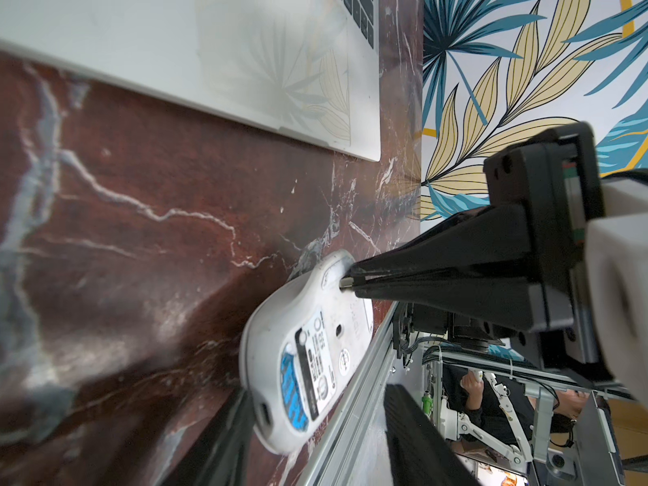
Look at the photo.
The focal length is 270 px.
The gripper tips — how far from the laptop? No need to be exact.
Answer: 130 mm.
